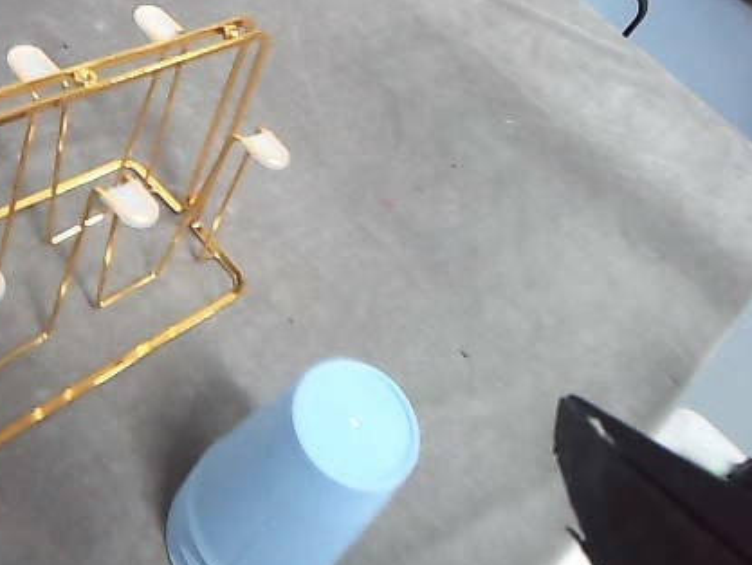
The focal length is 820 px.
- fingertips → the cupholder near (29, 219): 43 cm
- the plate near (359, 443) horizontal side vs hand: can't see any plate
